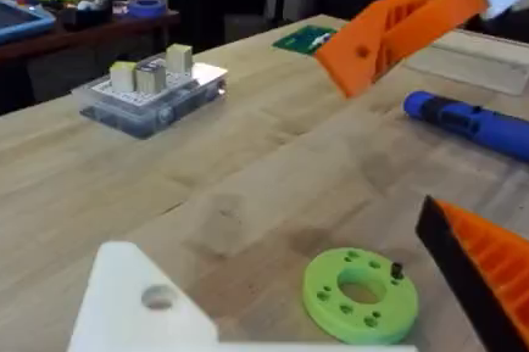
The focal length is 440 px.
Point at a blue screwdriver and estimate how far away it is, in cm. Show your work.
Pixel: (494, 129)
Opposite edges: (485, 147), (496, 111)
Apparent size = √((496 − 485)² + (147 − 111)²) = 38 px
True size ≈ 4.6 cm
Distance from the camera = focal length × true size ÷ apparent size = 440 × 4.6 ÷ 38 = 53.3 cm
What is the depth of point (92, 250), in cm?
40.0
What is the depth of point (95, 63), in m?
2.665
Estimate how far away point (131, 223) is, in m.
0.430
